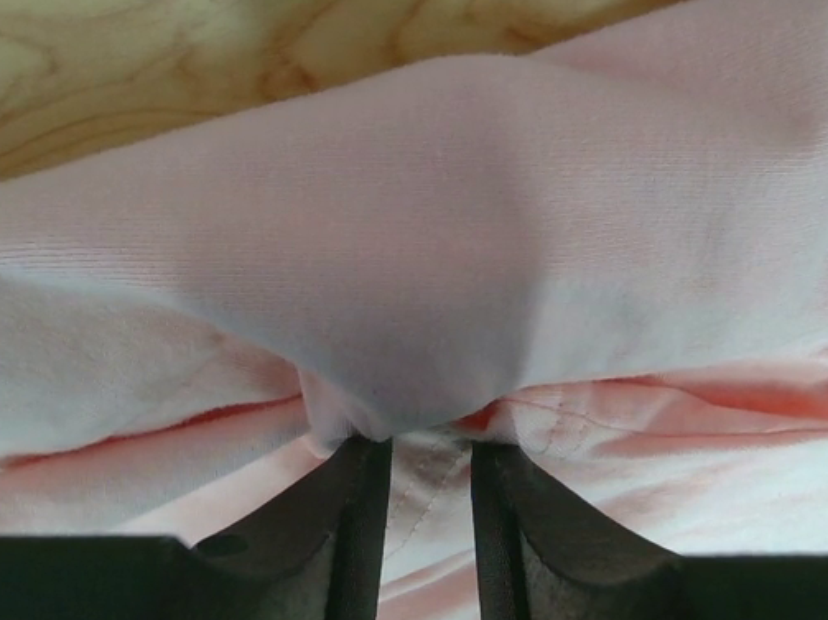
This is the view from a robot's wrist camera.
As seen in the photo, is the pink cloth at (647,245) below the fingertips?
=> no
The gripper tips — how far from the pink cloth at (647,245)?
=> ~7.5 cm
